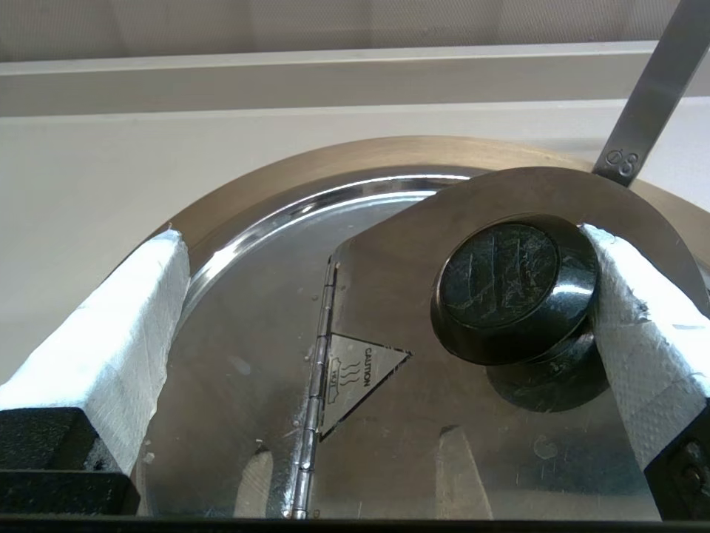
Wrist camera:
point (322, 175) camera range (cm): 21.8
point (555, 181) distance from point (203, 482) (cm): 13.8
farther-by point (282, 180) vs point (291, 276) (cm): 3.3
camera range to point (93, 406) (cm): 7.1
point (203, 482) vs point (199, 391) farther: point (199, 391)
